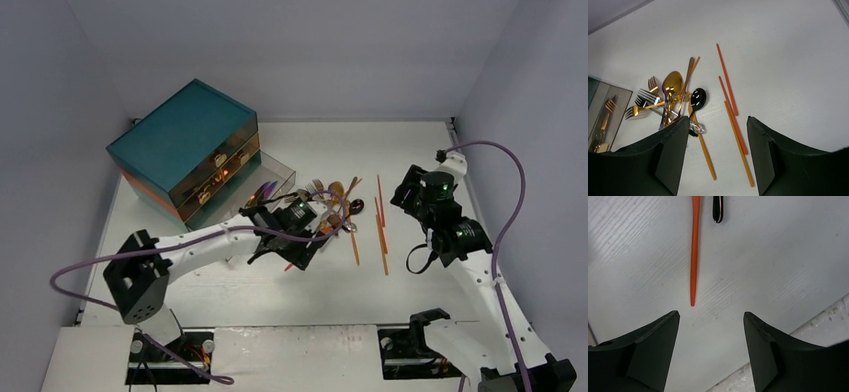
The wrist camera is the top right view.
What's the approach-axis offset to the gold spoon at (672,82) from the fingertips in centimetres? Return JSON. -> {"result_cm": 21.0}
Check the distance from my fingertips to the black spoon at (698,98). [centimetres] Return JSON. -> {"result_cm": 22.5}
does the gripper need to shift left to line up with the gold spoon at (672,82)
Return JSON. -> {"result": true}
